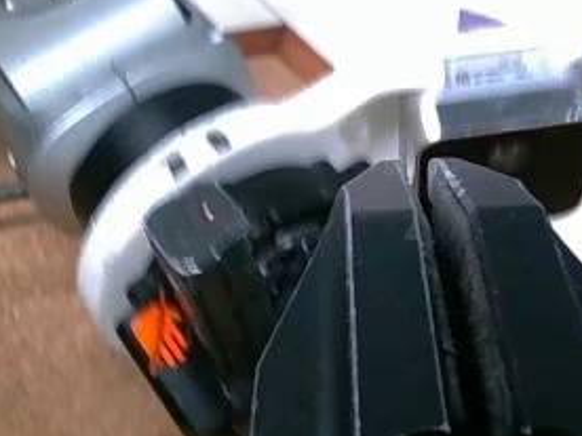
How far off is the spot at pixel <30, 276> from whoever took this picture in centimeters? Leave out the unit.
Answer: 24.8
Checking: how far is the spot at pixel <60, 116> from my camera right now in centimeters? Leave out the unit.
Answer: 18.5
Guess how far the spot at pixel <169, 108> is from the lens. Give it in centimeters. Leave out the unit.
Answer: 18.5
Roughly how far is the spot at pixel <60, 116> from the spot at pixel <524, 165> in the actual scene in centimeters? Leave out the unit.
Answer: 10.2
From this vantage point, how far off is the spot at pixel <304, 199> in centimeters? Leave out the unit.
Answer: 15.9
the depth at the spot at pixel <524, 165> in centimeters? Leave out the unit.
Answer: 17.5
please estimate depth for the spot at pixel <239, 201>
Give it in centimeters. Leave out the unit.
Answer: 16.0
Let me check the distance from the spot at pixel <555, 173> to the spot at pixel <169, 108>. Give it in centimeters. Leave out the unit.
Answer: 8.6
